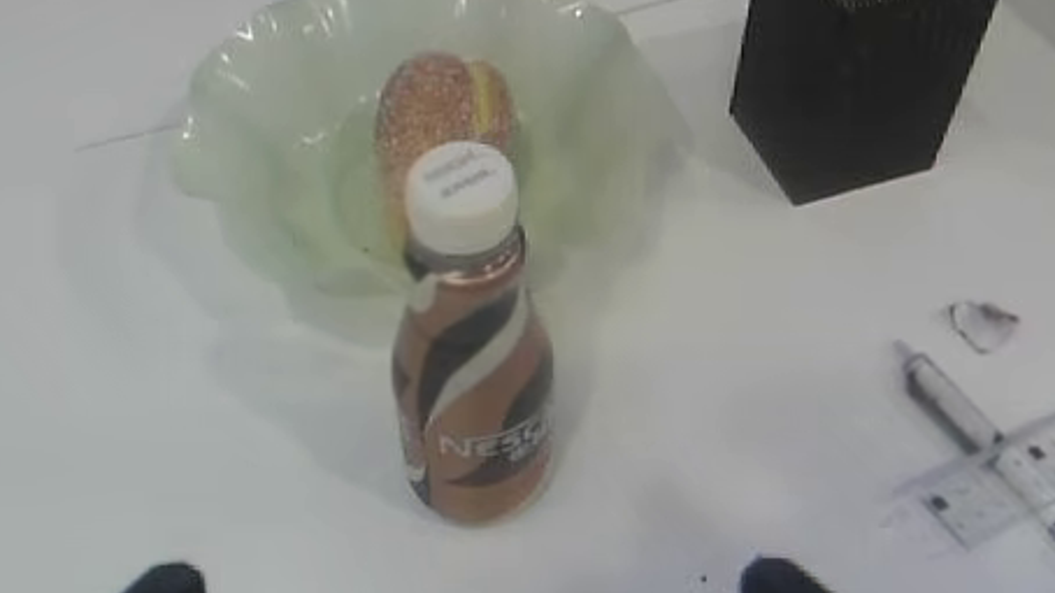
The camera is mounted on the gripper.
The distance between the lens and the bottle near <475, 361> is 36 centimeters.
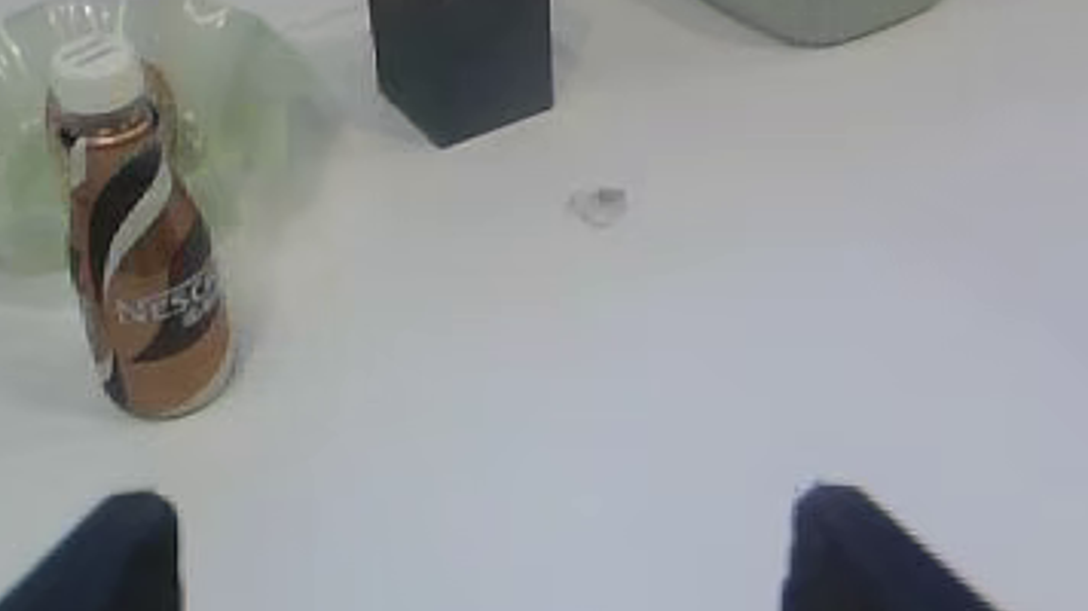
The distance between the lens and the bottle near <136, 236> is 58 centimeters.
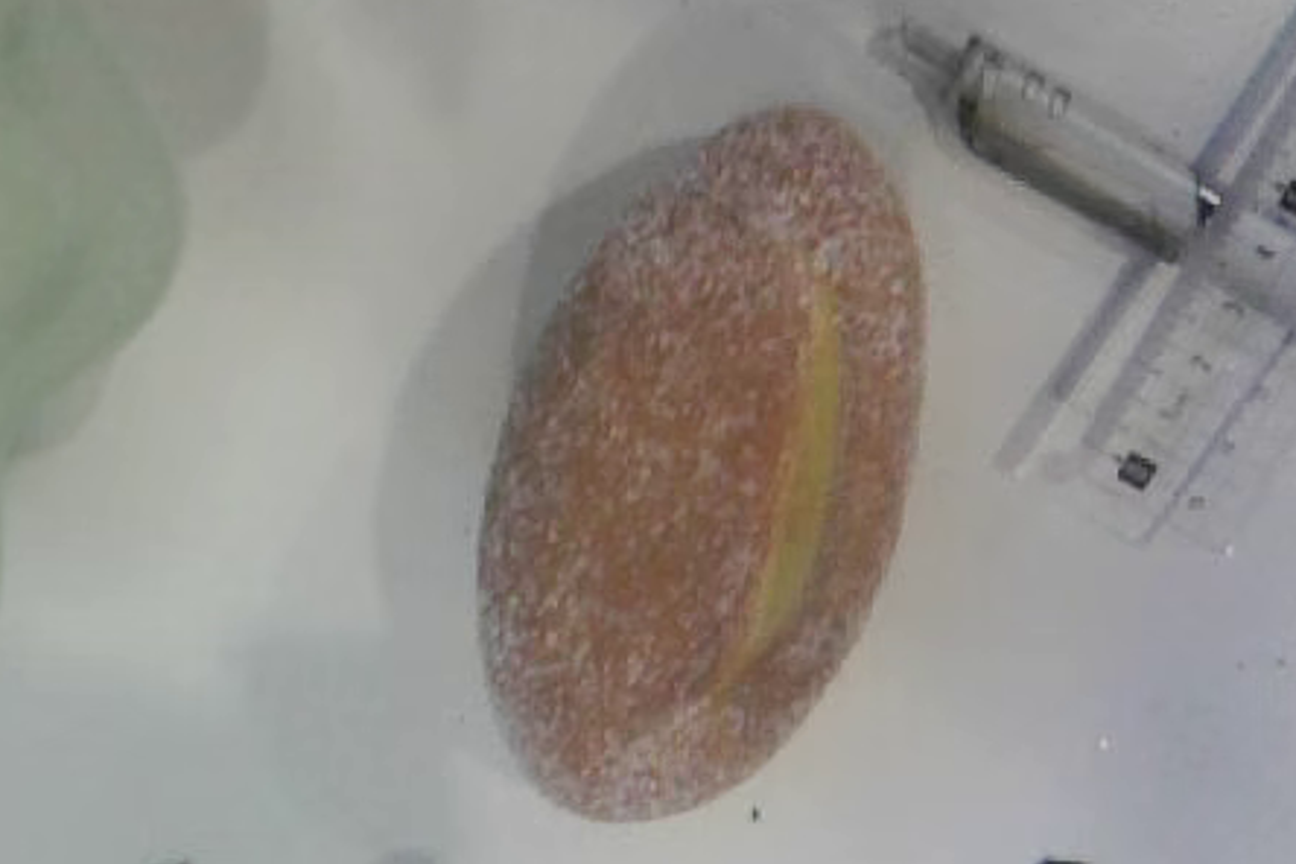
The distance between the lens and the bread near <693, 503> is 20 centimeters.
